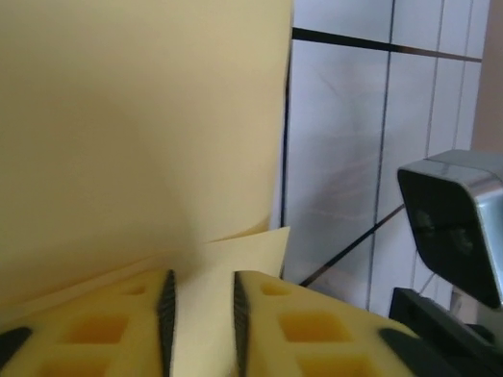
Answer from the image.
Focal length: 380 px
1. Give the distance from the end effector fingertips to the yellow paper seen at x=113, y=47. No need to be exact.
About 0.06 meters from the yellow paper seen at x=113, y=47.
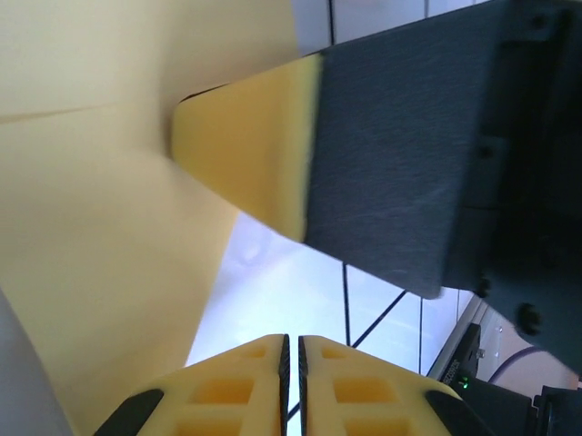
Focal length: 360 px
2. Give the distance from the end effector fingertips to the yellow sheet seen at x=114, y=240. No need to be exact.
About 0.05 meters from the yellow sheet seen at x=114, y=240.
